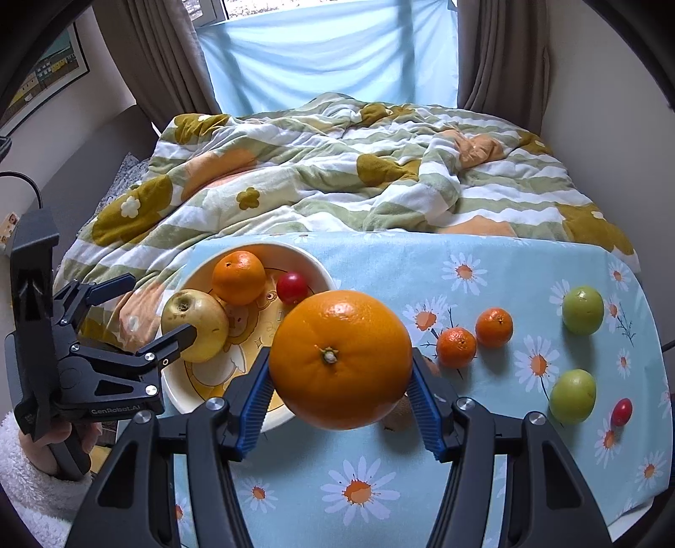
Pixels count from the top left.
- does pixel (x=457, y=415) sit closer to the lens than pixel (x=335, y=228) does
Write 1 for yes and 0 for no.
- 1
- Give me the difference in range between pixel (x=481, y=276) and pixel (x=336, y=296), the first being farther. Answer in a sentence.
- Pixel (x=481, y=276) is farther by 16 cm.
- Give me the depth of pixel (x=326, y=173). Answer in a sentence.
- I'd say 64 cm.
- Does pixel (x=377, y=393) lie beyond 10 cm of the camera? Write 1 for yes and 0 for no.
- 0
- Let me know the depth of pixel (x=504, y=303). Tell me briefly.
- 23 cm or so.
- Please give distance of pixel (x=336, y=296) from pixel (x=481, y=276). Tell me briefly.
- Approximately 22 cm.
